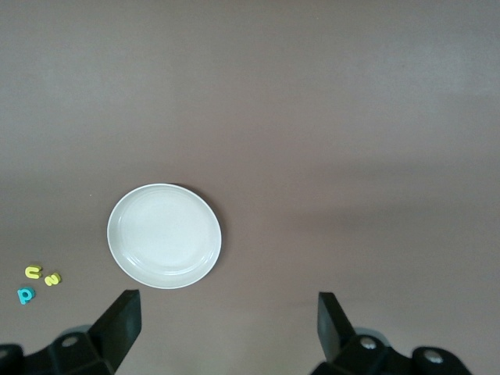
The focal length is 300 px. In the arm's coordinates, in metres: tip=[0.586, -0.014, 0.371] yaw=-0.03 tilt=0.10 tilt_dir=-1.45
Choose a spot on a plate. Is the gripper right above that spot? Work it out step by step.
Plate: at (164, 230)
Spot straight below the gripper: (240, 176)
Error right in the picture ≈ -0.139 m
Error up in the picture ≈ -0.098 m
Picture right, in the arm's axes = (cos(yaw), sin(yaw)) = (cos(-0.03), sin(-0.03)) = (1.000, -0.030)
Picture up, in the arm's axes = (-sin(yaw), cos(yaw)) = (0.030, 1.000)
Move = error right × picture right + error up × picture up = -0.139 × (1.000, -0.030) + (-0.098) × (0.030, 1.000) = (-0.142, -0.094) m
New position = tip + move = (0.586, -0.014) + (-0.142, -0.094) = (0.444, -0.108) m
Distance to move = √((-0.142)² + (-0.094)²) = 0.170 m
Lined up (within 0.02 m)? 0.170 ≥ 0.02, so no
